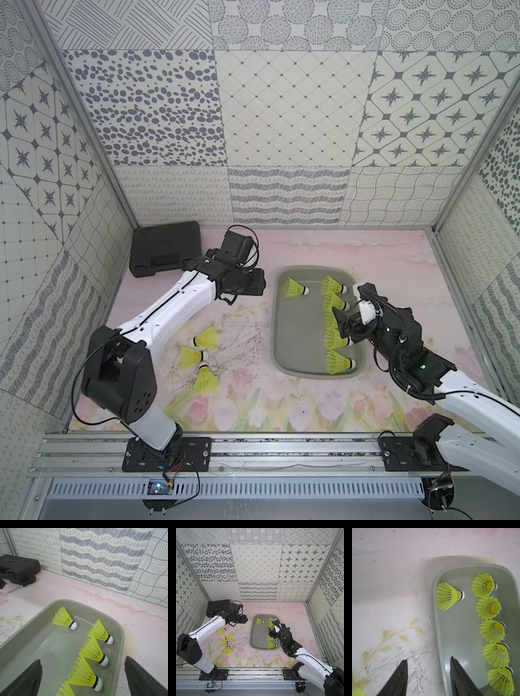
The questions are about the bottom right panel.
> The storage box located at 439,634 - right of the hand or not? True or false?
True
> Along the approach axis only, how far from the fingertips to the storage box located at 439,634? [centimeters] A rough figure will do.
10 centimetres
